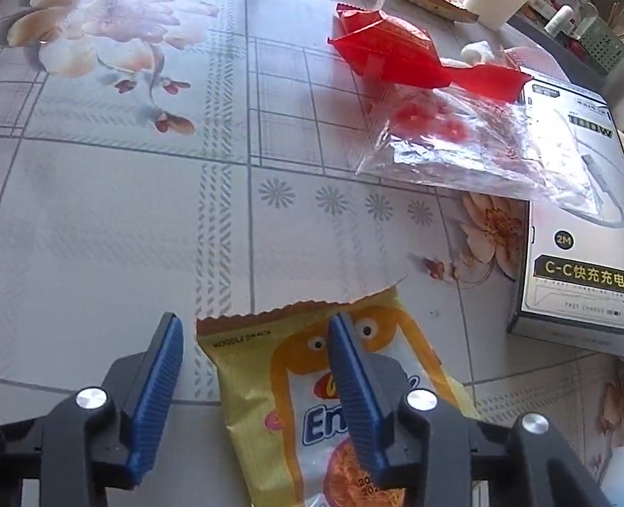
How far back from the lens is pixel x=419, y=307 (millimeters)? 171mm.
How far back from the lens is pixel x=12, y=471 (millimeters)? 55mm.
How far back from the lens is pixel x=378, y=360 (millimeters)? 100mm.
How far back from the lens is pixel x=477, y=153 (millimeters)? 183mm.
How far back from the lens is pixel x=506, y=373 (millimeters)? 176mm.
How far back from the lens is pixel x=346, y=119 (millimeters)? 204mm.
